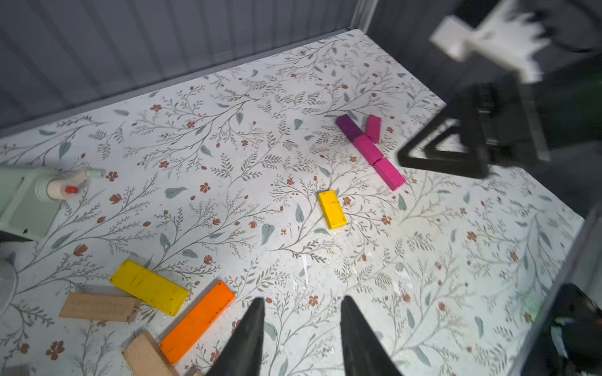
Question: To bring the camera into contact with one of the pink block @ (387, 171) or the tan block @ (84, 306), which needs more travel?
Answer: the pink block

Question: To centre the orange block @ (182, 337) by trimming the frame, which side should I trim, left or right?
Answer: right

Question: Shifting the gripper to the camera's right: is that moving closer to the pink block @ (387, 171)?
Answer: yes

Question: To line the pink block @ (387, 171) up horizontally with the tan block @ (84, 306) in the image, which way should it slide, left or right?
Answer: left

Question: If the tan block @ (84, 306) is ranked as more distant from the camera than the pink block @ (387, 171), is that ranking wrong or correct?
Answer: wrong

